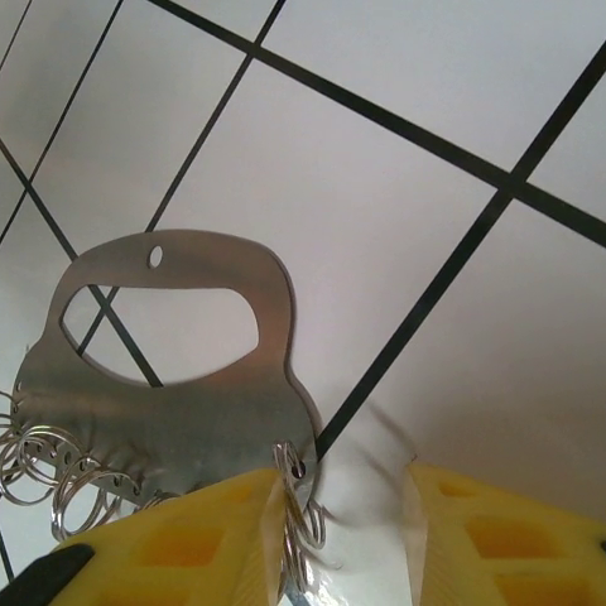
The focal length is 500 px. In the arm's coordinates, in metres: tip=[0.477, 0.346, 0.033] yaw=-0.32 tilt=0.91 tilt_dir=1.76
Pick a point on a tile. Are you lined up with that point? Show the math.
Tile: pixel (479, 70)
Going straight down, the gripper lands at: (380, 487)
Gap right in the image ≈ 0.032 m
Gap up in the image ≈ 0.088 m
Image right, in the arm's axes = (cos(yaw), sin(yaw)) = (cos(-0.32), sin(-0.32)) = (0.949, -0.315)
Image up, in the arm's axes = (-sin(yaw), cos(yaw)) = (0.315, 0.949)
Move = gap right × image right + gap up × image up = 0.032 × (0.949, -0.315) + 0.088 × (0.315, 0.949) = (0.058, 0.073) m
Target = tip + move = (0.477, 0.346) + (0.058, 0.073) = (0.535, 0.419) m
Length of the move = √(0.058² + 0.073²) = 0.093 m
Lined up (within 0.02 m)? 0.093 ≥ 0.02, so no
